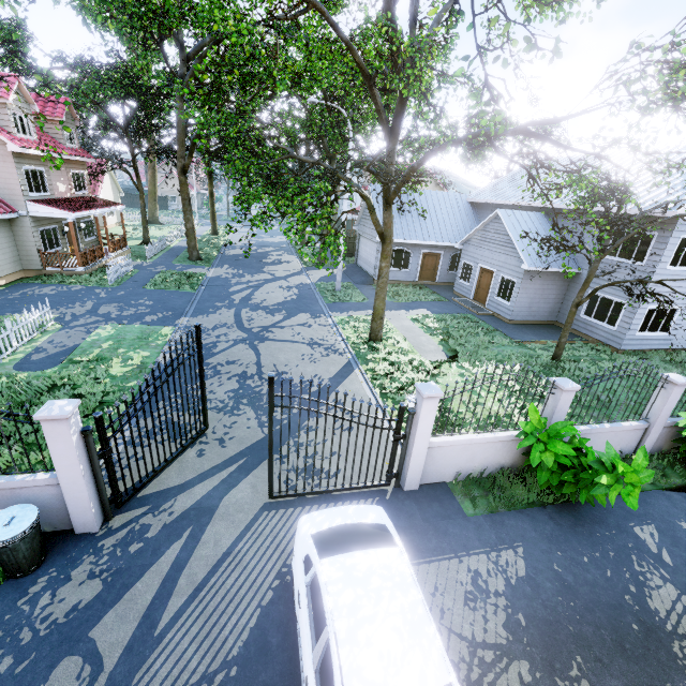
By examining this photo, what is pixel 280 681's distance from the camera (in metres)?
4.49

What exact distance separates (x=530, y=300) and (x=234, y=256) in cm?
2332

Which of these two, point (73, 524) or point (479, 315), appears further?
point (479, 315)

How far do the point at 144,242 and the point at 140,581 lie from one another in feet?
102

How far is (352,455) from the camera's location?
852 centimetres

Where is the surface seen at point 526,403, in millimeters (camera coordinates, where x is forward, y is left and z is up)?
(10969, -5879, -1937)

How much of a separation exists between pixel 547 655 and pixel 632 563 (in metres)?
2.94

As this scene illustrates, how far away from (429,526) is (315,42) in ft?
53.7

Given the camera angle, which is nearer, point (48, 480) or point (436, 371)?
point (48, 480)

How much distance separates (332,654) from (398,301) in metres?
18.6

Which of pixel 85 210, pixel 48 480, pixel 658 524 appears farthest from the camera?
pixel 85 210

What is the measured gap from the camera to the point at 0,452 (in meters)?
7.62

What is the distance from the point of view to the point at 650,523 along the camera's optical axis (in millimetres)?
7395

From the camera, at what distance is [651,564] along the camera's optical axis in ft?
21.4

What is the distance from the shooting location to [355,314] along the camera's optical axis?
18.3 m

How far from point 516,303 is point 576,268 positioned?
328 cm

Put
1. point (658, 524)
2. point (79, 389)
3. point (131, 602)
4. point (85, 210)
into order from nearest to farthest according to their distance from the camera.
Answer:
point (131, 602)
point (658, 524)
point (79, 389)
point (85, 210)

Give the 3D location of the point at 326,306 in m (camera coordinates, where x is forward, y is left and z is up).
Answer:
(19.33, 0.94, 2.08)

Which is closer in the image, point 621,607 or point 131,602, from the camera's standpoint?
point 131,602

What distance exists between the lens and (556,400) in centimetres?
759

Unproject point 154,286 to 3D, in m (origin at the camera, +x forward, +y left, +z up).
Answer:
(19.33, 10.60, 3.17)

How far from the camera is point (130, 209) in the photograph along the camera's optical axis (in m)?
57.4

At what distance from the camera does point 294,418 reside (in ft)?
31.7
